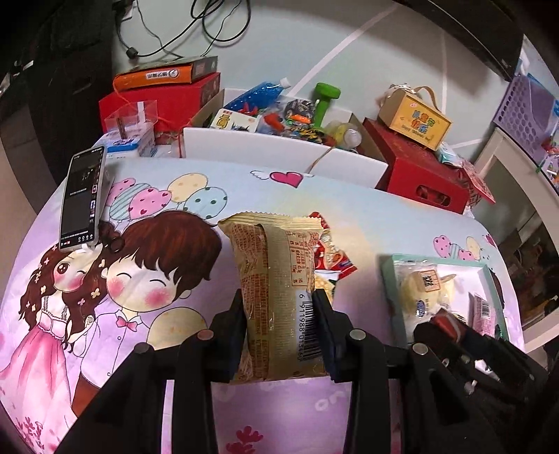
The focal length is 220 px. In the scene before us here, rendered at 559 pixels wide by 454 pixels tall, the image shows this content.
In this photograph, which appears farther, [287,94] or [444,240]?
[287,94]

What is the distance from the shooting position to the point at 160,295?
192 millimetres

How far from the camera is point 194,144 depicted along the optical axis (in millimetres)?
353

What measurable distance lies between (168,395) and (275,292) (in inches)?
6.14

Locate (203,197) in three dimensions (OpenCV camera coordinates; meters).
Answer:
(-0.104, -0.060, 0.283)

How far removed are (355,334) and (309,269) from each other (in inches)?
1.59

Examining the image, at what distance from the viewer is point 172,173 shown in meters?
0.302

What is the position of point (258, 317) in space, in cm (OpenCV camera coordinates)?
(-0.9, 3.5, 9.3)

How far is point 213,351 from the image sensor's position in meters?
0.072

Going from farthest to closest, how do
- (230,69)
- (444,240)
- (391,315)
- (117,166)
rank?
(230,69)
(444,240)
(117,166)
(391,315)

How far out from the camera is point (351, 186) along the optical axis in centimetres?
36.9

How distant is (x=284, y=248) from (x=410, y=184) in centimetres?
48.0

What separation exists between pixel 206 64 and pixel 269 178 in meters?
0.392

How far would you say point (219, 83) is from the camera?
1.640 ft

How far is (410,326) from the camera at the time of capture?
19.2 centimetres

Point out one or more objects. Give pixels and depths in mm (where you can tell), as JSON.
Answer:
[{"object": "white box", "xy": [252, 143], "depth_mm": 355}, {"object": "phone", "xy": [82, 199]}, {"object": "green dumbbell", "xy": [323, 101], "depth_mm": 508}, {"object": "cartoon tablecloth", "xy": [147, 279], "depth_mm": 196}, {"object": "tan packet", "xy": [276, 279], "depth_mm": 98}, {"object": "red crate", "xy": [419, 174], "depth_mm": 425}]

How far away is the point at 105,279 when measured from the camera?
18.2 centimetres

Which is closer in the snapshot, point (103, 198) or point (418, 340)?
point (418, 340)
